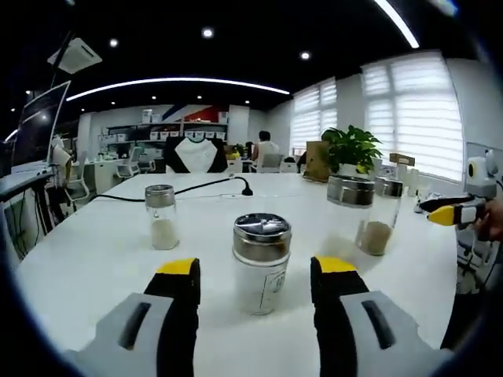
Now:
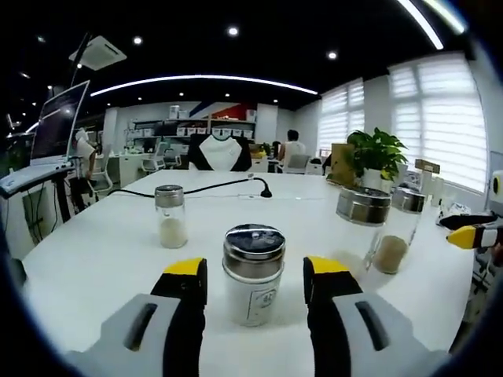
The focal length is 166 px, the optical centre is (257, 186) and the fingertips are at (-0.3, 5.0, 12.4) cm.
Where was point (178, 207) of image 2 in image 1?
[170, 206]
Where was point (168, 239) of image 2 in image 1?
[160, 240]
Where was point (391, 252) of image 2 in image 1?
[377, 236]
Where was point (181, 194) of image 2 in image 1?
[172, 193]
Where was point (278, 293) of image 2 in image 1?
[285, 279]
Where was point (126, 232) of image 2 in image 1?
[115, 238]
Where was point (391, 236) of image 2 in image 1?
[375, 222]
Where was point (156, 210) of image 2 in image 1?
[147, 211]
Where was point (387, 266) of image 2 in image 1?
[374, 249]
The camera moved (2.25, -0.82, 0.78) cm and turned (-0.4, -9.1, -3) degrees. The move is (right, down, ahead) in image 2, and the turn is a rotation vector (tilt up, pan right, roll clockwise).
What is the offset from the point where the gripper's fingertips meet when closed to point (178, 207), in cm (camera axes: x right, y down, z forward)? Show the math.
Match in image 1: (170, 206)
Lens distortion: too large to triangulate
Depth ≈ 20.7 cm
Right of the camera ≈ -10.7 cm
Down from the camera ≈ 2.8 cm
Offset = (right, down, depth) − fingertips = (-10.7, 2.8, 20.7) − (-0.3, 5.0, 12.4) = (-10.4, -2.2, 8.3) cm
Between the fingers? no
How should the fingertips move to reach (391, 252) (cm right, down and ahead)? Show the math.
Match in image 1: (377, 236)
Lens distortion: too large to triangulate
Depth ≈ 15.8 cm
Right of the camera ≈ 18.7 cm
Down from the camera ≈ 9.2 cm
Offset = (right, down, depth) − fingertips = (18.7, 9.2, 15.8) − (-0.3, 5.0, 12.4) = (19.0, 4.2, 3.4) cm
Between the fingers? no
